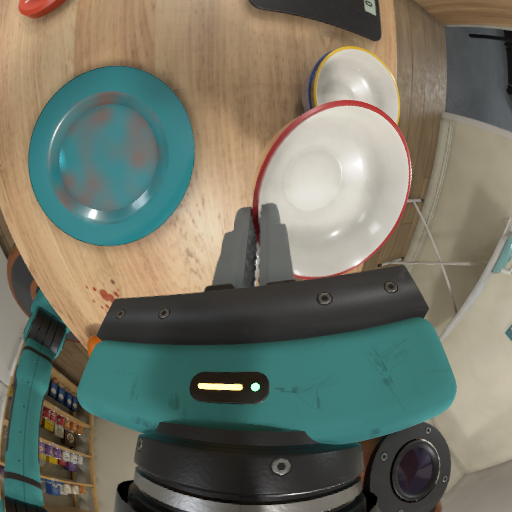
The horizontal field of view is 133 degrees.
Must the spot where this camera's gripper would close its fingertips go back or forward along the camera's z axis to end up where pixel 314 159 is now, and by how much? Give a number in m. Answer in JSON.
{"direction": "forward", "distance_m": 0.028}

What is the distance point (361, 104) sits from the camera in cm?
10.5

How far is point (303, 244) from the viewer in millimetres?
207

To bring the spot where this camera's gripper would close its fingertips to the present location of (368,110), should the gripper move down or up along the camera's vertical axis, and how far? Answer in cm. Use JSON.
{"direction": "up", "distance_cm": 7.1}

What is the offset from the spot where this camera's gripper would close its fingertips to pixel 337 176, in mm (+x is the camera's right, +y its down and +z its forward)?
(77, -50, 44)

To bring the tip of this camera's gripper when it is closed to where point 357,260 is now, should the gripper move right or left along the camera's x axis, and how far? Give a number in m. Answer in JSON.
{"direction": "right", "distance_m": 0.095}

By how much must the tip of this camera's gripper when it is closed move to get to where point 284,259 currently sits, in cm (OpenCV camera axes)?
(1.0, 2.8, -5.6)

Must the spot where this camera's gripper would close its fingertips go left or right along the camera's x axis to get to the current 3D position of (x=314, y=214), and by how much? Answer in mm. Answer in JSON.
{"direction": "right", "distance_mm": 56}

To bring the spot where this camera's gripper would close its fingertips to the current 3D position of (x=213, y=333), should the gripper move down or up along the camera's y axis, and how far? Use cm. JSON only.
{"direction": "down", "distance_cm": 4.8}

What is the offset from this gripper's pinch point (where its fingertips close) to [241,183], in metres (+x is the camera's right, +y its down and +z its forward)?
(-0.023, -0.076, 0.149)

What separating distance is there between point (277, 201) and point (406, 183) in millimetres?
120

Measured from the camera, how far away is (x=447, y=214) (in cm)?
134.0

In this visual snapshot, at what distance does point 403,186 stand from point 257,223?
140 millimetres

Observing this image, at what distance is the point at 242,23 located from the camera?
0.547 ft

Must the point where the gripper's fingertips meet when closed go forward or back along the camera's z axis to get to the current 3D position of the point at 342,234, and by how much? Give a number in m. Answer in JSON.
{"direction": "forward", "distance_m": 0.062}

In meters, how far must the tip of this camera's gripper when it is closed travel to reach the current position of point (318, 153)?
0.09

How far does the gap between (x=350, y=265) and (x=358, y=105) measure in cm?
13.9

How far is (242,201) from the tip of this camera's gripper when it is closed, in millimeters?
175

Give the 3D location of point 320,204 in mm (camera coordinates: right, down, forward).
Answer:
(64, -51, 208)

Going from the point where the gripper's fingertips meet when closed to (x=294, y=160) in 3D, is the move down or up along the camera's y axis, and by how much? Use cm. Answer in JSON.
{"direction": "up", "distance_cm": 5.5}
